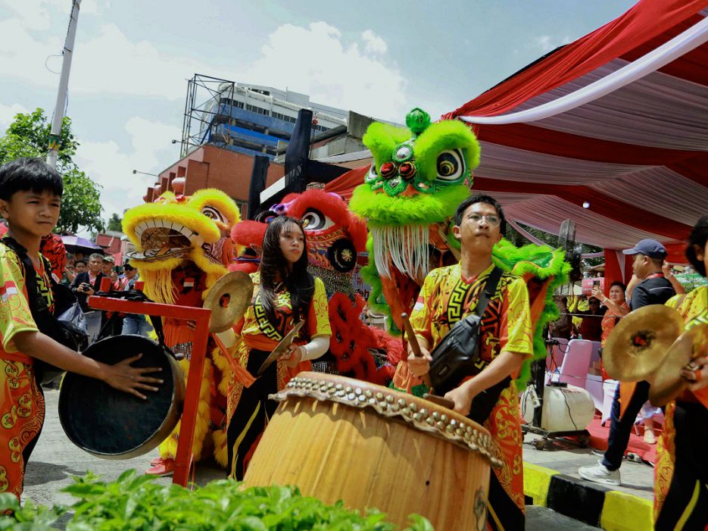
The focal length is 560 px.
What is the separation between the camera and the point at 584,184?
6177 mm

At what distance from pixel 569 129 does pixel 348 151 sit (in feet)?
59.3

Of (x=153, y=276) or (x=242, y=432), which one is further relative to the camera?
(x=153, y=276)

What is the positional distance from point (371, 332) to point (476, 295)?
198 cm

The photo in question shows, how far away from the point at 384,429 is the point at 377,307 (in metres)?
2.21

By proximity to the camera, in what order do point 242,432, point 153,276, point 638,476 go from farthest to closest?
point 153,276 → point 638,476 → point 242,432

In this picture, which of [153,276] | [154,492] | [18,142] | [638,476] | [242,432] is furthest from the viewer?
[18,142]

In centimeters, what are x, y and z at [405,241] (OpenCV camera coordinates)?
(29, -14, 318)

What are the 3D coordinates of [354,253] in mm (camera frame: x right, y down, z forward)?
(5, -94, 4358)

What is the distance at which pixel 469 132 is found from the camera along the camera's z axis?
3.33 meters

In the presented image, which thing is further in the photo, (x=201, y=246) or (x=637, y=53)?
(x=201, y=246)

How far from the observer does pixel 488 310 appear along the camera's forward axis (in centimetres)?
218

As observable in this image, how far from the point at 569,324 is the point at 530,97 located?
400cm

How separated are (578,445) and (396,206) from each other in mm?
2667

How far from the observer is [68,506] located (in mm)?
1003

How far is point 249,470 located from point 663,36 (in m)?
3.04

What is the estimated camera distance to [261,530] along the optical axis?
0.88 meters

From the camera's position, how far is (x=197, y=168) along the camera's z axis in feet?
67.8

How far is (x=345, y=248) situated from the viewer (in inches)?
169

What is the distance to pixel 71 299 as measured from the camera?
7.14 feet

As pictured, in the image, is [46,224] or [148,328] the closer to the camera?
[46,224]

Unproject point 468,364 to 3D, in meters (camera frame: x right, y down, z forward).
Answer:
(0.42, 0.36, 2.05)

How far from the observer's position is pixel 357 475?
4.32 feet
